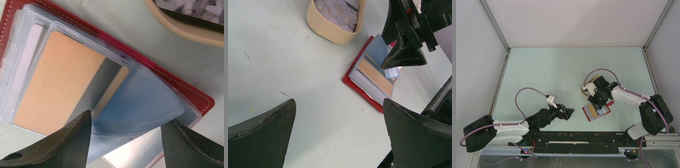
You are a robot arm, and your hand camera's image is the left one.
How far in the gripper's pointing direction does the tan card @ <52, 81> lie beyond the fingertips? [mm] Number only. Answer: 12
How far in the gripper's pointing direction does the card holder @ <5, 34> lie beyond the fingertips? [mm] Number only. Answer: 33
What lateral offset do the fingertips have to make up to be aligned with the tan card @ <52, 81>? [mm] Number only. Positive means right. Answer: -49
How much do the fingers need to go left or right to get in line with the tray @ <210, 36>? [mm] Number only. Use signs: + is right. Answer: +42
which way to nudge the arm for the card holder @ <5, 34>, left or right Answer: left
